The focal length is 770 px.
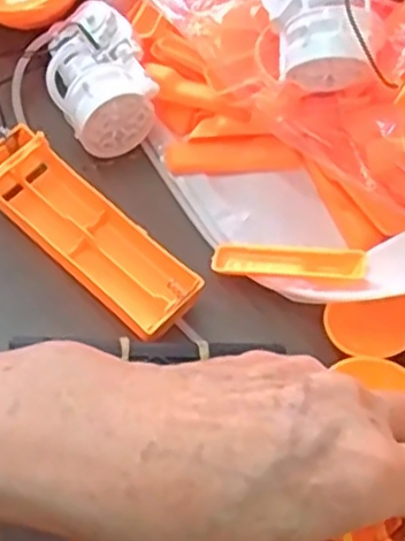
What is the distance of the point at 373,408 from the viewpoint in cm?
21.1

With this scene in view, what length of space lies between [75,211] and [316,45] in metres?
0.12

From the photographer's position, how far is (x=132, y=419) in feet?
0.65

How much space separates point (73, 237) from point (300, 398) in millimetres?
155

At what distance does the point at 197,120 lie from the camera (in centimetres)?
36.1

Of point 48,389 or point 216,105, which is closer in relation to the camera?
point 48,389

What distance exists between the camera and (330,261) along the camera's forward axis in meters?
0.33

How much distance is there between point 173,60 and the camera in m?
0.37

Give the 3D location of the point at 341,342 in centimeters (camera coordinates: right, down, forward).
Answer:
(5.7, 3.0, 32.0)

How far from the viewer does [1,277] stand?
32.6 cm

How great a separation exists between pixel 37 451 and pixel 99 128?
0.18 metres

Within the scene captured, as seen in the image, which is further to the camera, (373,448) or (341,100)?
(341,100)

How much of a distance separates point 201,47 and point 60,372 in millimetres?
185

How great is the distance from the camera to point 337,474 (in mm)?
192

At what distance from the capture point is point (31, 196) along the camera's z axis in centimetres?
34.1

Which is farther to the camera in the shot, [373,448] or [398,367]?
[398,367]

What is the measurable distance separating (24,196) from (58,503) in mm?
184

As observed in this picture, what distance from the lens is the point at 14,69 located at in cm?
36.1

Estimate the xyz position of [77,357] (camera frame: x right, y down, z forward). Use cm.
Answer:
(-3.5, 2.4, 21.0)

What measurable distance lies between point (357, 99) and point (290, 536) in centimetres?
20.7

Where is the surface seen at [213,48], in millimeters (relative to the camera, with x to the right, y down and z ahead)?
(4, -94, 339)

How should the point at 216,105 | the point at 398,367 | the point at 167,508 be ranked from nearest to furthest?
1. the point at 167,508
2. the point at 398,367
3. the point at 216,105

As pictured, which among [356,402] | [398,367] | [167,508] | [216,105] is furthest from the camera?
[216,105]
